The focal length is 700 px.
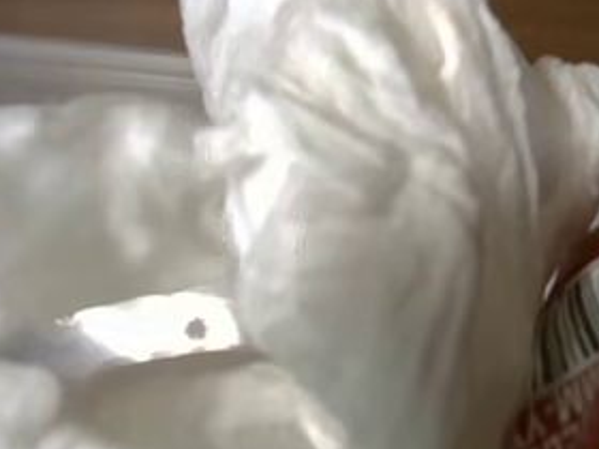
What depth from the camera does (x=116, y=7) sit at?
13.90 inches

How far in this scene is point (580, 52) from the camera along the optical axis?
0.32 meters

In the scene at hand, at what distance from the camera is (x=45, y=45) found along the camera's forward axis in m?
0.36

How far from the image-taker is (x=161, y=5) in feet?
1.15

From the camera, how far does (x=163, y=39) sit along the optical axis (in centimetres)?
34.8

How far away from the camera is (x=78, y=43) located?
0.35m
